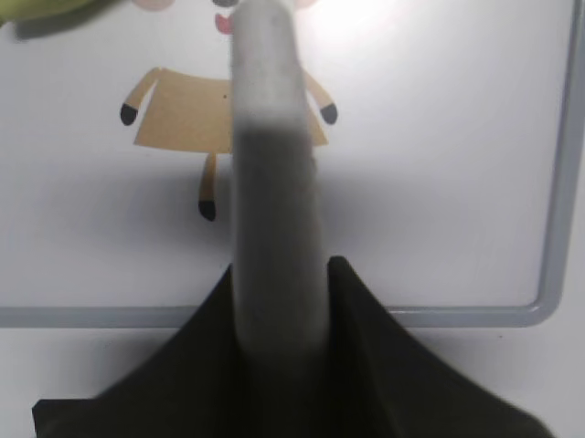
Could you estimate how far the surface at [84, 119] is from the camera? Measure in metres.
0.143
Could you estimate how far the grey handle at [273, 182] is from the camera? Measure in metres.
0.099
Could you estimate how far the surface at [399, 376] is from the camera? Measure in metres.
0.069
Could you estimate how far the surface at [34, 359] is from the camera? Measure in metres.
0.173
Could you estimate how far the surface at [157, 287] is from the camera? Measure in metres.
0.157
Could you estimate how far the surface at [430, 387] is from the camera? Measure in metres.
0.066
